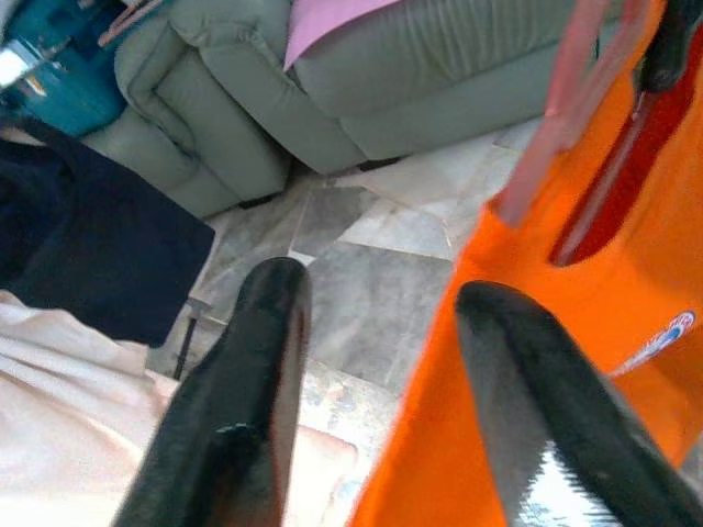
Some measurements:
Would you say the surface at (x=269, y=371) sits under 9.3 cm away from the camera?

Yes.

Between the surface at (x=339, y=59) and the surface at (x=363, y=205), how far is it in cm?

About 38.9 cm, straight-line.

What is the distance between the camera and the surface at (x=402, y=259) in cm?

100.3 cm or so.

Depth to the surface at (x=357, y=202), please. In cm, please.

About 116.9 cm.

